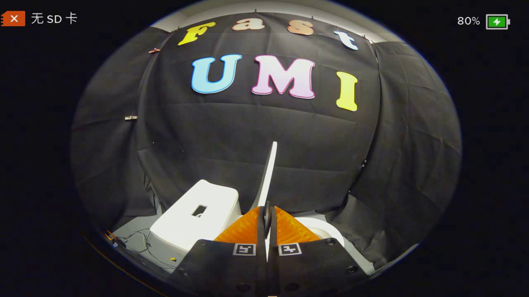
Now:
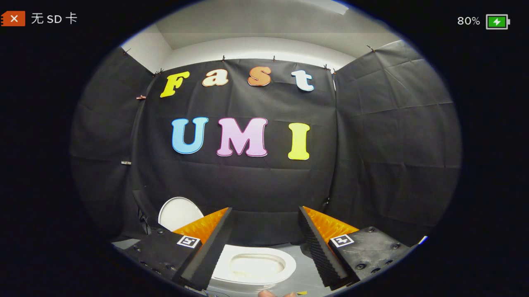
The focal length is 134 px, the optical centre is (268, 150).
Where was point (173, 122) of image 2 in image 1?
[195, 62]
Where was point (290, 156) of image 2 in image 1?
[338, 103]
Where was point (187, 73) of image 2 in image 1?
[213, 23]
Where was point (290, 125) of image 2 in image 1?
[338, 73]
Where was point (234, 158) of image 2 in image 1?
[274, 97]
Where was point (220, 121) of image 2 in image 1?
[258, 58]
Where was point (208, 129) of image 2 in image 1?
[241, 66]
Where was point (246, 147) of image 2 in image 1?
[290, 86]
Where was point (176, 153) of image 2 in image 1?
[196, 94]
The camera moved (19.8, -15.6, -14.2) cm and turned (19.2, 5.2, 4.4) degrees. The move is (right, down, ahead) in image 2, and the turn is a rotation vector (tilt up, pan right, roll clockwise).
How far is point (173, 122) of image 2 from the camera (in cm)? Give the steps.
Same point in image 1: (195, 62)
Lens distortion: too large to triangulate
Depth by eye ≈ 93.2 cm
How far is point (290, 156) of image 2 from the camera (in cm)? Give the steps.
Same point in image 1: (338, 103)
Lens distortion: too large to triangulate
Depth by eye ≈ 98.6 cm
